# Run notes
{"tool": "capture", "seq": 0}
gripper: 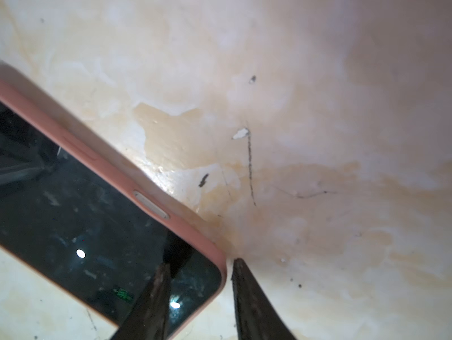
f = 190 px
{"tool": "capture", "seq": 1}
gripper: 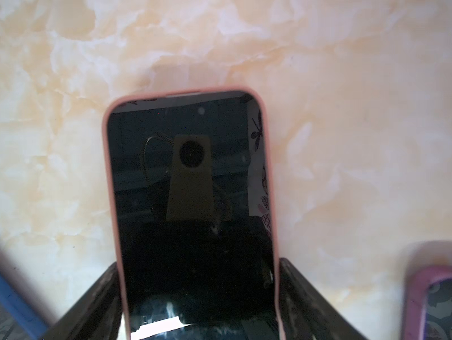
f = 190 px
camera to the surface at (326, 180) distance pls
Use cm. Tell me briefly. 10.5 cm from the camera.
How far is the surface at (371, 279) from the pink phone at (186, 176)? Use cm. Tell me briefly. Somewhere around 10.5 cm.
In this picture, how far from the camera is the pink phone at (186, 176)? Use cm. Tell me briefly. Depth: 8.9 cm.
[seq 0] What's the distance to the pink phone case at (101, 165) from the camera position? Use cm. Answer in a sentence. The pink phone case at (101, 165) sits about 8.2 cm away.
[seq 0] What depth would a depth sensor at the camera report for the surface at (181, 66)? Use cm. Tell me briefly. Estimated at 7.6 cm.
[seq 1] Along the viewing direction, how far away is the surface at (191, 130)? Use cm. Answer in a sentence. That's 8.8 cm.
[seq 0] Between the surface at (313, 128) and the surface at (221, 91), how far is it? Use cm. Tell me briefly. About 4.1 cm apart.
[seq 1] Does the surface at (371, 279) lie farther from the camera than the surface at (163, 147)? yes
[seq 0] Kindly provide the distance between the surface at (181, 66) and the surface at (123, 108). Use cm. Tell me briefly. Roughly 3.2 cm.
